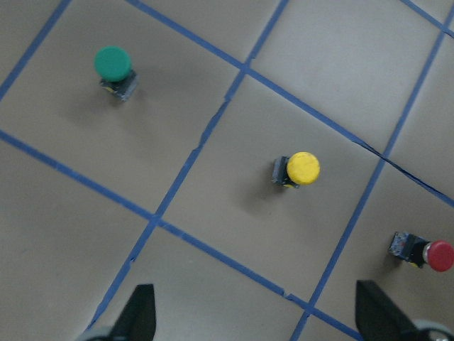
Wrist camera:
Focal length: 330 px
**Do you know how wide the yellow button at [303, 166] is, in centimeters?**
roughly 3.7 cm

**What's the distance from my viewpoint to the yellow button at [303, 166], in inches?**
14.7 in or so.

